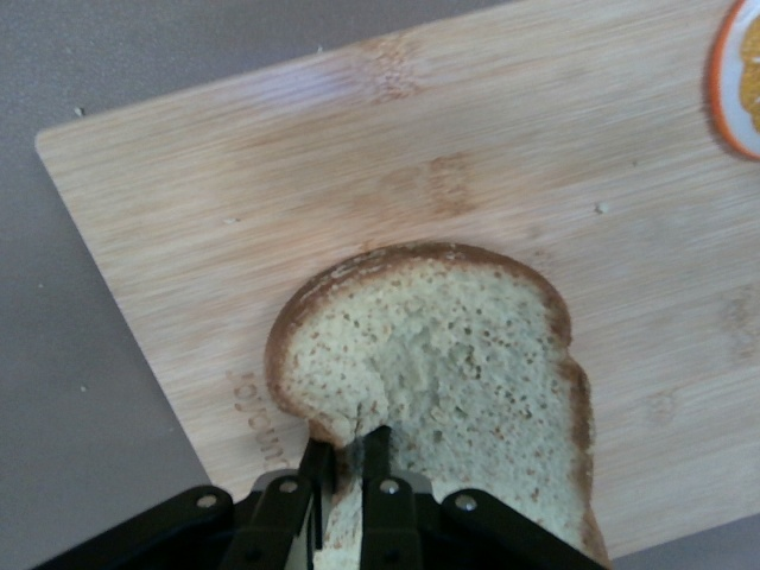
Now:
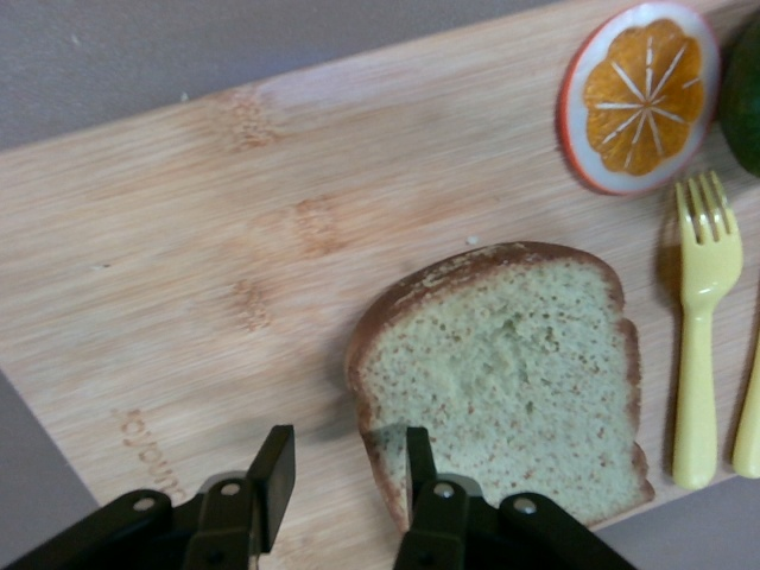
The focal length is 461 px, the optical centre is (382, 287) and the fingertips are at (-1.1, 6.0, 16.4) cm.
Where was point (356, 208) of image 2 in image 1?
[490, 168]
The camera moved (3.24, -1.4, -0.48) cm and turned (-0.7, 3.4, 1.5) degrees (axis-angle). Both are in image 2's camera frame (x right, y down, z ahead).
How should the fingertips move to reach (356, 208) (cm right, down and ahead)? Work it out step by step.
In image 1: (490, 168)
Lens distortion: small
Corrected for the turn = (490, 168) rotated by (0.7, -3.4, -1.5) degrees = (459, 161)
Shift in x = 459 - 356 = 103 px
Pixels from centre = 459 - 382 = 77 px
Depth = (focal length * move right - pixels from centre * move ahead) / shift = (461 * 3.24 - 77 * (-0.48)) / 103 = (1493.64 - (-36.96)) / 103 = 1530.6 / 103 = 14.9 cm
Right of the camera = (x - centre x) * depth / focal length = (356 - 382) * 14.9 / 461 = -0.8 cm
Down from the camera = (y - centre y) * depth / focal length = (208 - 287) * 14.9 / 461 = -2.6 cm
From the fingertips = (right, down, depth) - fingertips = (-0.8, -2.6, 14.9) - (-1.1, 6.0, 16.4) = (0.3, -8.6, -1.5) cm
Would closing now pinch that exact spot? no
